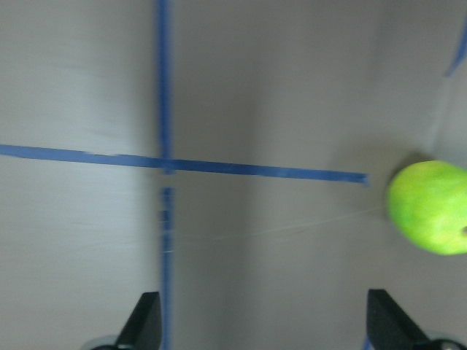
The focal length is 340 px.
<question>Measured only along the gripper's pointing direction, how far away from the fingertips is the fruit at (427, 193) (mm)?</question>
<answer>139 mm</answer>
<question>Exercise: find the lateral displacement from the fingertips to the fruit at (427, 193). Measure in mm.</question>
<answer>Right: 156 mm</answer>
